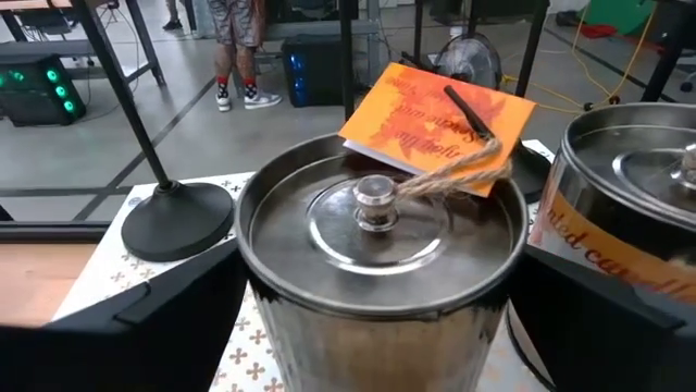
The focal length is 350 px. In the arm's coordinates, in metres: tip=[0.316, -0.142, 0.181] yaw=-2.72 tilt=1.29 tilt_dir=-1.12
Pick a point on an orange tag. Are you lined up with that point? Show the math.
Orange tag: pixel (407, 129)
Where the gripper would land, going straight down: (380, 253)
Error right in the picture ≈ 0.011 m
Error up in the picture ≈ 0.030 m
Picture right, in the arm's axes = (cos(yaw), sin(yaw)) = (cos(-2.72), sin(-2.72)) = (-0.912, -0.409)
Picture up, in the arm's axes = (-sin(yaw), cos(yaw)) = (0.409, -0.912)
Move = error right × picture right + error up × picture up = 0.011 × (-0.912, -0.409) + 0.030 × (0.409, -0.912) = (0.002, -0.032) m
Goal = tip + move = (0.316, -0.142) + (0.002, -0.032) = (0.318, -0.174) m
Length of the move = √(0.002² + (-0.032)²) = 0.032 m
Lined up (within 0.02 m)? 0.032 ≥ 0.02, so no
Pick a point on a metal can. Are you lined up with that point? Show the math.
Metal can: pixel (381, 267)
Where the gripper would land, going straight down: (380, 253)
Error right in the picture ≈ -0.001 m
Error up in the picture ≈ -0.018 m
Picture right, in the arm's axes = (cos(yaw), sin(yaw)) = (cos(-2.72), sin(-2.72)) = (-0.912, -0.409)
Picture up, in the arm's axes = (-sin(yaw), cos(yaw)) = (0.409, -0.912)
Move = error right × picture right + error up × picture up = -0.001 × (-0.912, -0.409) + (-0.018) × (0.409, -0.912) = (-0.006, 0.017) m
Goal = tip + move = (0.316, -0.142) + (-0.006, 0.017) = (0.310, -0.125) m
Length of the move = √((-0.006)² + 0.017²) = 0.018 m
Lined up (within 0.02 m)? 0.018 < 0.02, so yes
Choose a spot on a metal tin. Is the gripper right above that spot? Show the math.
Metal tin: pixel (614, 223)
Where the gripper would land, going straight down: (380, 253)
Error right in the picture ≈ 0.065 m
Error up in the picture ≈ -0.004 m
Picture right, in the arm's axes = (cos(yaw), sin(yaw)) = (cos(-2.72), sin(-2.72)) = (-0.912, -0.409)
Picture up, in the arm's axes = (-sin(yaw), cos(yaw)) = (0.409, -0.912)
Move = error right × picture right + error up × picture up = 0.065 × (-0.912, -0.409) + (-0.004) × (0.409, -0.912) = (-0.061, -0.023) m
Goal = tip + move = (0.316, -0.142) + (-0.061, -0.023) = (0.255, -0.165) m
Length of the move = √((-0.061)² + (-0.023)²) = 0.065 m
Lined up (within 0.02 m)? 0.065 ≥ 0.02, so no
